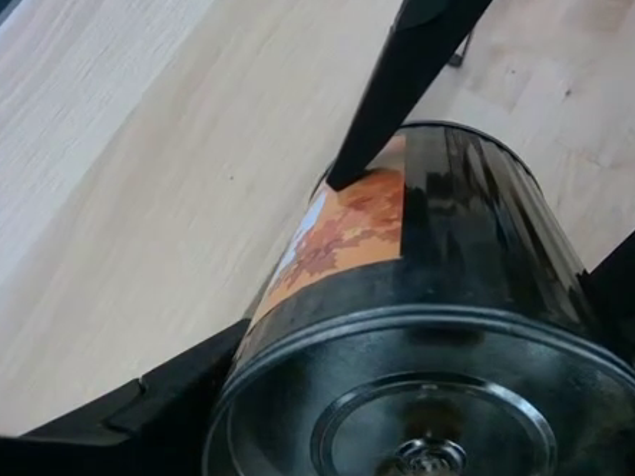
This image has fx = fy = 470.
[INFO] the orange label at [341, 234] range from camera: 3 inches
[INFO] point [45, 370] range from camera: 9 inches
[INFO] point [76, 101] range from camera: 10 inches
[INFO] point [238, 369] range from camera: 3 inches
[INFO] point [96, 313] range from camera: 9 inches
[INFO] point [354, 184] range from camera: 4 inches
